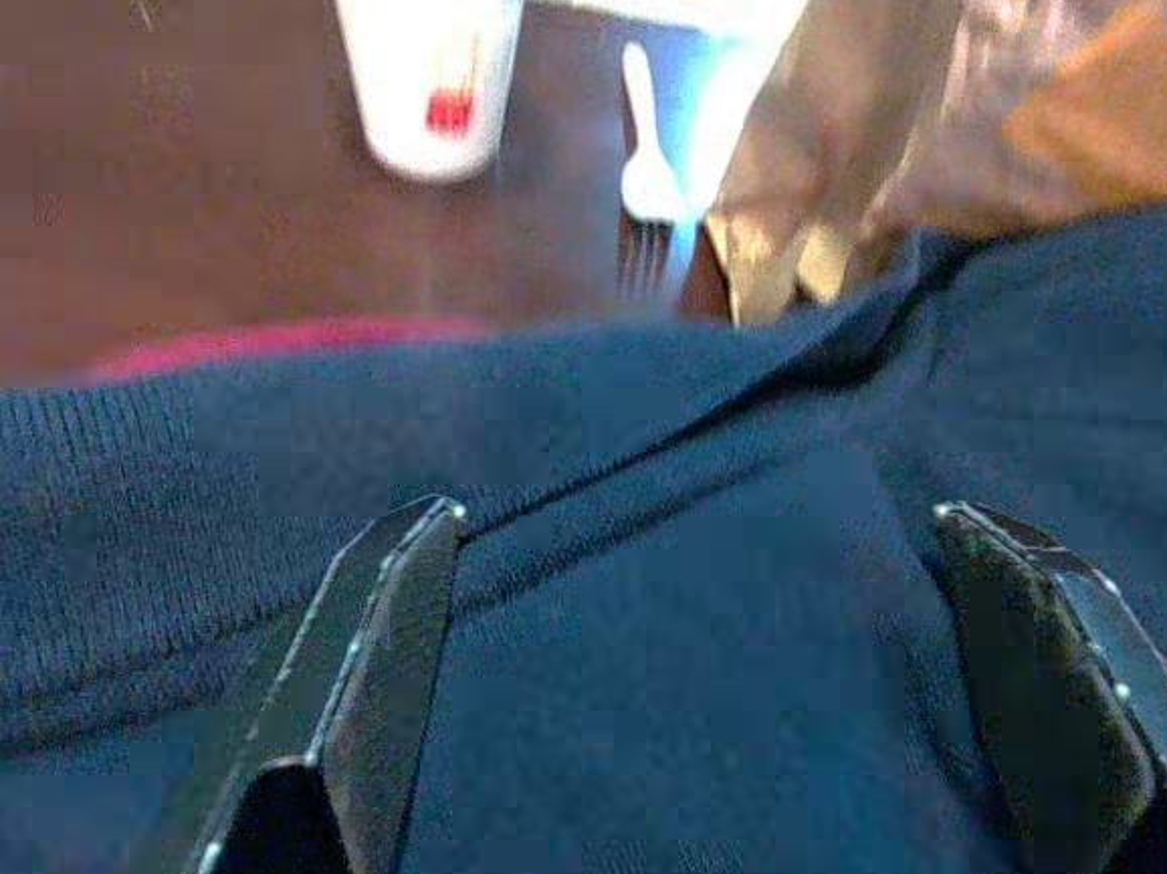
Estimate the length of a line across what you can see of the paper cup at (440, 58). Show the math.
Physical size ≈ 5.5 cm
Edges: (348, 58), (513, 58)
Size in pixels = 513 − 348 = 165 px
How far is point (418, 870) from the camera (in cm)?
8.8
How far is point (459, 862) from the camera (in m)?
0.089
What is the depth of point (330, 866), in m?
0.072
